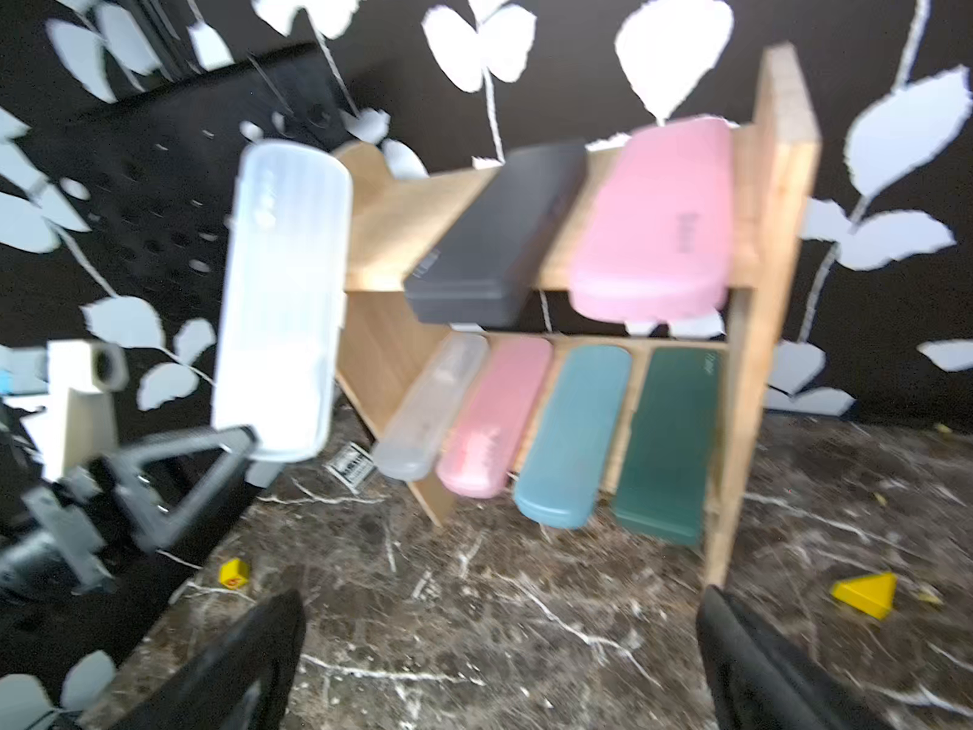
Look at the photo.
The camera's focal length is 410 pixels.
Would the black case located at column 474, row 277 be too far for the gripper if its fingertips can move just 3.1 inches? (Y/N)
Y.
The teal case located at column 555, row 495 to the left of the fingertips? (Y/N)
N.
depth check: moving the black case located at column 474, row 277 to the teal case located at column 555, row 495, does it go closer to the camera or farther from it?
Farther.
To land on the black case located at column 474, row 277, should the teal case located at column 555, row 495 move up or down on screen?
Up.
